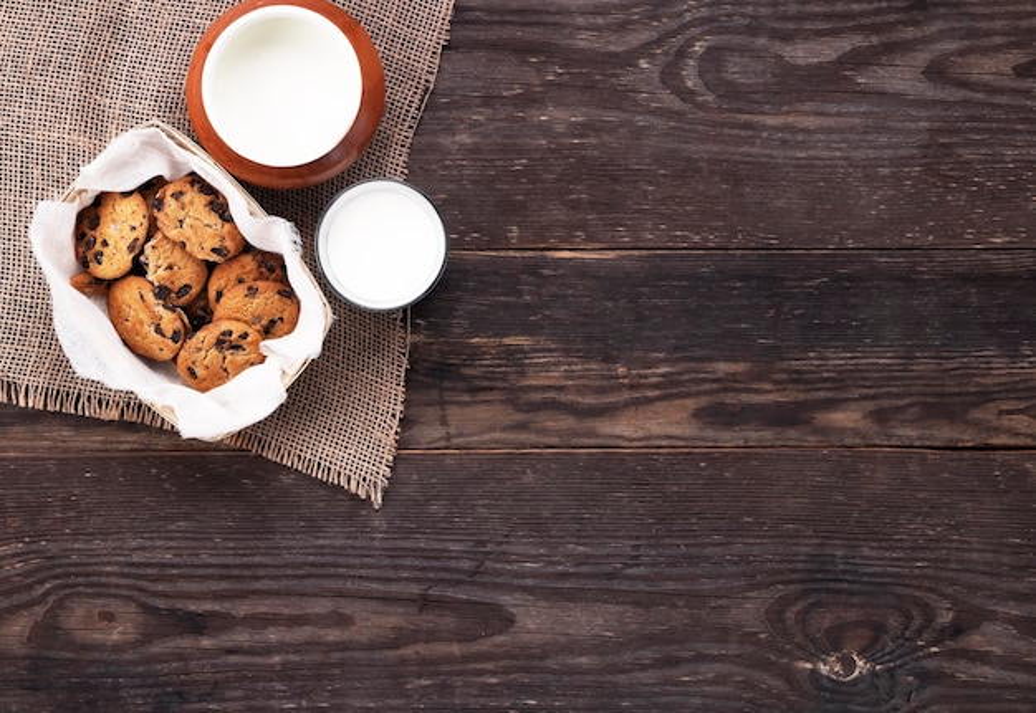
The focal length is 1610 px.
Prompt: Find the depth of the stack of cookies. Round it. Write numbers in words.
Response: ninety-seven centimetres

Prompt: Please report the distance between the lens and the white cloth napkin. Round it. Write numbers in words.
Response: ninety-seven centimetres

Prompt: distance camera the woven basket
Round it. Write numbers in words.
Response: ninety-six centimetres

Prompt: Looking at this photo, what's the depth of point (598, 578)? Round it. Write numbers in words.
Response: one hundred four centimetres

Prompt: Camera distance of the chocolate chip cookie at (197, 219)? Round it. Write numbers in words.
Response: ninety-six centimetres

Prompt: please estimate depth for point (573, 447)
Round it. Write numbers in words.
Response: one hundred four centimetres

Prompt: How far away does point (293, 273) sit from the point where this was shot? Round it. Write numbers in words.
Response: ninety-five centimetres

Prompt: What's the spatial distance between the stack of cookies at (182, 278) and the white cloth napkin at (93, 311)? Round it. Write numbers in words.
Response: six centimetres

